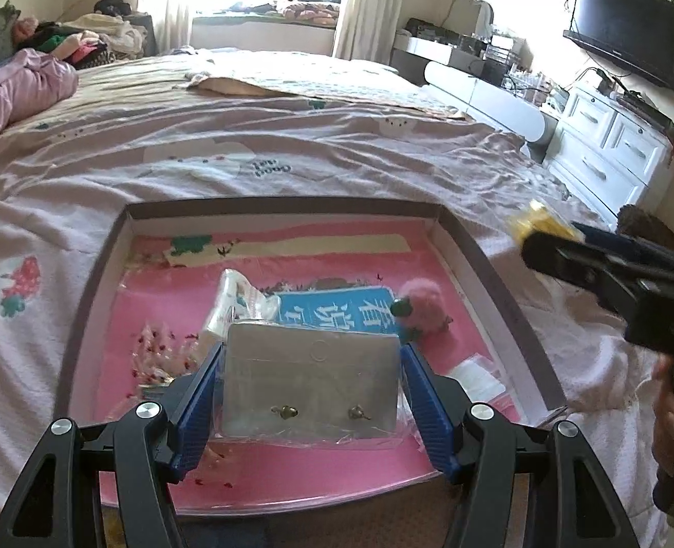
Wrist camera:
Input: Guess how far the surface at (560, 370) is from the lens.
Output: 8.6 inches
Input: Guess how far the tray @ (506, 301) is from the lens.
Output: 9.0 inches
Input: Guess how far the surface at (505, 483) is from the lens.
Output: 2.0 inches
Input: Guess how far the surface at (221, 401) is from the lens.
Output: 3.7 inches
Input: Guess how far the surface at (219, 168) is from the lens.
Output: 13.6 inches
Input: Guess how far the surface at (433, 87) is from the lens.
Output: 73.4 inches
